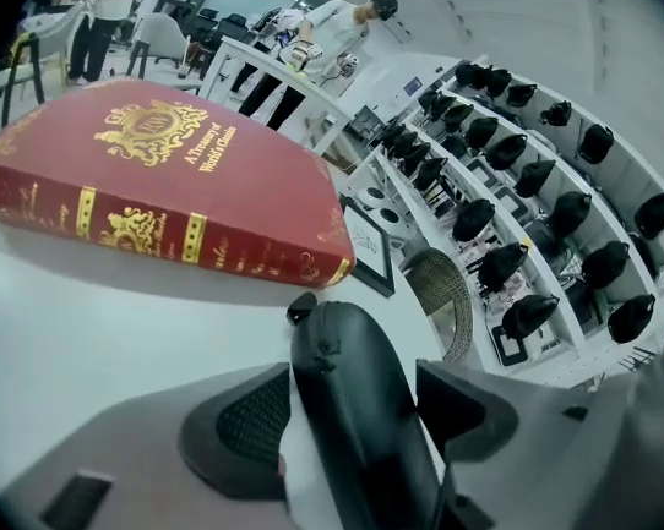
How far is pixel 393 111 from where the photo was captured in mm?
3591

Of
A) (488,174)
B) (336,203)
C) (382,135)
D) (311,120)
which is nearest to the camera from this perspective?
(336,203)

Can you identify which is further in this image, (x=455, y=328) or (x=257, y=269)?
(x=455, y=328)

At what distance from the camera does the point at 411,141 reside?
3.836ft

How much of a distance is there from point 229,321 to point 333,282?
0.081 meters

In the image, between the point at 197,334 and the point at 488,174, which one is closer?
the point at 197,334

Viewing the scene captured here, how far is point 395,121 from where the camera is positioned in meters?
3.790

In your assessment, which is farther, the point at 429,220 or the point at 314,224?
the point at 429,220

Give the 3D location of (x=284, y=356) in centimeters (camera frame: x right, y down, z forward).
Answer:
(-3.1, 5.8, 10.9)

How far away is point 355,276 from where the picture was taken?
215 millimetres

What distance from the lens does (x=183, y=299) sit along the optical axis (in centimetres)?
9.1

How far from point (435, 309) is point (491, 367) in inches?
16.79

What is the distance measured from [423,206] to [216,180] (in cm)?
151.0

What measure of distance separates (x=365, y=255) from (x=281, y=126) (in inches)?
117.12

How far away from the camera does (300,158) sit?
18.9cm

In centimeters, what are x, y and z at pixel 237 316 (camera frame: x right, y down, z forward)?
(-6.0, 3.1, 10.8)

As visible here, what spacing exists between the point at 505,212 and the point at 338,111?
1.036m

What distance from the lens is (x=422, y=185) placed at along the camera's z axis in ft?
3.474

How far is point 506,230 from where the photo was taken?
698 millimetres

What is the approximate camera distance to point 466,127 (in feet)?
3.047

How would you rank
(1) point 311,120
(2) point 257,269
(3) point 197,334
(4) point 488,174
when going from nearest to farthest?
(3) point 197,334 → (2) point 257,269 → (4) point 488,174 → (1) point 311,120

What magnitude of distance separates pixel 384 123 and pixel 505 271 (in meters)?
4.733

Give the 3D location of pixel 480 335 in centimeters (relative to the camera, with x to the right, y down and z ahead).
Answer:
(73.4, 35.1, 71.1)
